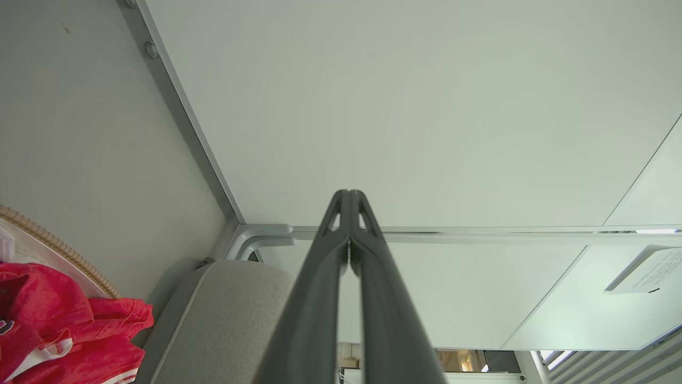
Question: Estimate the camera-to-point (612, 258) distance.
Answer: About 91.0 cm

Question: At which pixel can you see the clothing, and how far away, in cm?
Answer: (59, 331), 28.6 cm

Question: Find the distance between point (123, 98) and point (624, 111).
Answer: About 117.1 cm

